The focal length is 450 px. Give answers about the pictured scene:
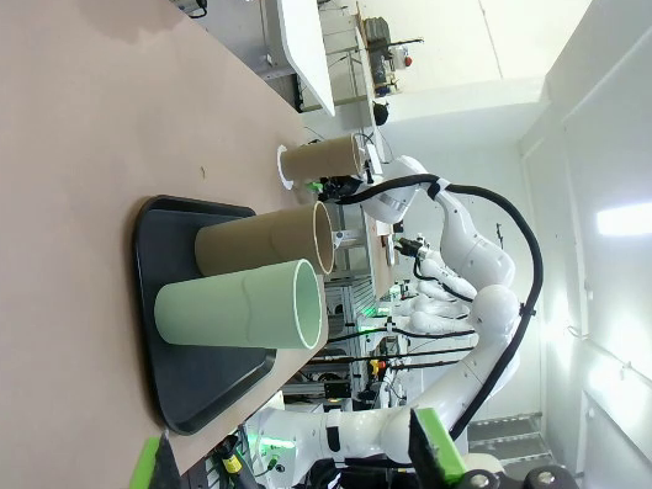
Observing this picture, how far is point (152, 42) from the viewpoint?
0.479 metres

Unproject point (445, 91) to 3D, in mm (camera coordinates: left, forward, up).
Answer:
(-1248, 4354, 1582)

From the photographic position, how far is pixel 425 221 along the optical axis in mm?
4908

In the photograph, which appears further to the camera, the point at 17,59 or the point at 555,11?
the point at 555,11

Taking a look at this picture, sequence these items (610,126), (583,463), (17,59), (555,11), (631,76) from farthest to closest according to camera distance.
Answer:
(555,11) > (583,463) > (610,126) > (631,76) > (17,59)

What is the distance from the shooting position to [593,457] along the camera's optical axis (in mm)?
3130

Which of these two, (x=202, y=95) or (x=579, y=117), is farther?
(x=579, y=117)

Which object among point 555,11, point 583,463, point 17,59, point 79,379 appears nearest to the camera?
point 17,59

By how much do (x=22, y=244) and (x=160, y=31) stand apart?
1.152 ft

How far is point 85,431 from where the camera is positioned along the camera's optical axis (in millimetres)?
308

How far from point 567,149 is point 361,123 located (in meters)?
2.067

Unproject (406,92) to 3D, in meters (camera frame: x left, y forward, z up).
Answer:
(-0.854, 4.489, 1.594)

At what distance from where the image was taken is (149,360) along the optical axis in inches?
16.20

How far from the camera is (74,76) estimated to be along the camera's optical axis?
33.9 centimetres

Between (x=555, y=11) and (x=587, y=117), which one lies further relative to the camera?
(x=555, y=11)

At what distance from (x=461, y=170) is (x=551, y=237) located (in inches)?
51.00

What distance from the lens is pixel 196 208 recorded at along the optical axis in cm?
53.3

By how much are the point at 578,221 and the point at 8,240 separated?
4137 mm

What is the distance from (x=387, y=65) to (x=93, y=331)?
4771mm

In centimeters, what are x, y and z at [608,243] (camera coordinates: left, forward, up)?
(-220.6, 301.9, 2.9)

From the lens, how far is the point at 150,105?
0.473 m

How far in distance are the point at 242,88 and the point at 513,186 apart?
463.1cm

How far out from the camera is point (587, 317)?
3.400 meters
